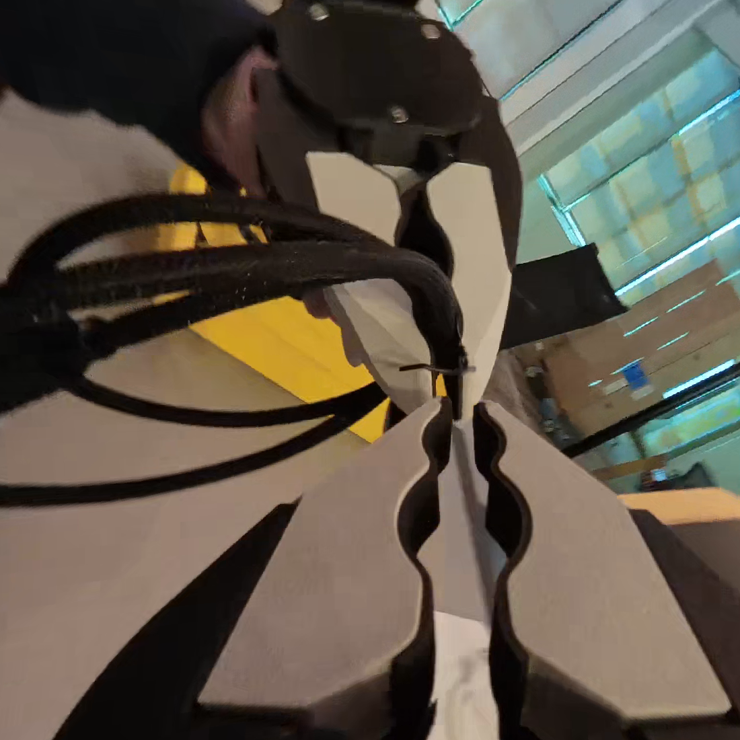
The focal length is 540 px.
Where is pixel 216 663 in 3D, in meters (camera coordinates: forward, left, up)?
(0.067, 0.019, -0.038)

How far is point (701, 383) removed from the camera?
70.27 inches

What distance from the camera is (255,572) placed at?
82mm

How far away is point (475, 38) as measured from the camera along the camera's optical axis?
4.892 metres

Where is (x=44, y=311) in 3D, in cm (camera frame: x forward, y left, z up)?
(12.4, 6.2, 0.9)

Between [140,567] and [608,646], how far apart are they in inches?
12.92

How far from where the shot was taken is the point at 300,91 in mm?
196

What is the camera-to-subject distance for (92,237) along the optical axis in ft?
0.444

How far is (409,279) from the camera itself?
0.496 ft

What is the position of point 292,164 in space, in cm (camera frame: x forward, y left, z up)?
(18.9, 2.1, 6.0)

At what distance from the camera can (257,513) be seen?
42.7 cm

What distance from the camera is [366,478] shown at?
102mm

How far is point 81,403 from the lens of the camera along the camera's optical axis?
1.225ft
